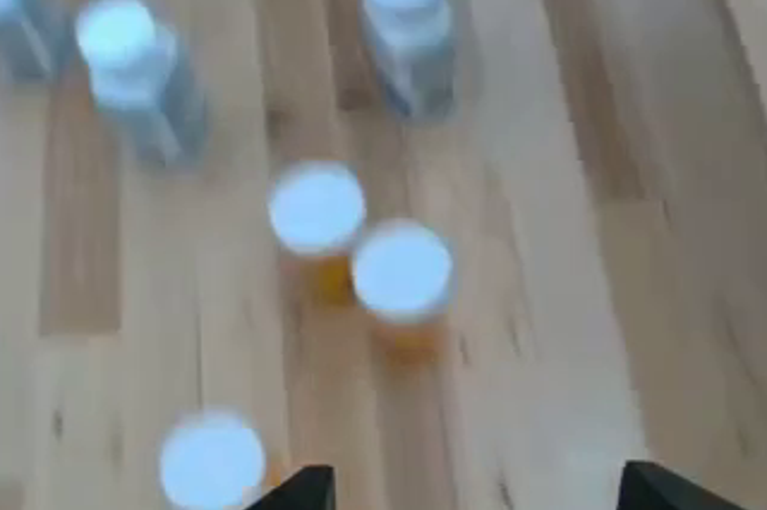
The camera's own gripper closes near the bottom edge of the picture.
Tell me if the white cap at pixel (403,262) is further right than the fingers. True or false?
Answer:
False
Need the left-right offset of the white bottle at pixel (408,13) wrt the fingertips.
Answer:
Left: 10 millimetres
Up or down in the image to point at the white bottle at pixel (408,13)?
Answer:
Up
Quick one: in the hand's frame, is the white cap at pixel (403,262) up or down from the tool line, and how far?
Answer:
Down: 23 millimetres
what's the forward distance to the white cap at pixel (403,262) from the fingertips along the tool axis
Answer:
Roughly 250 millimetres
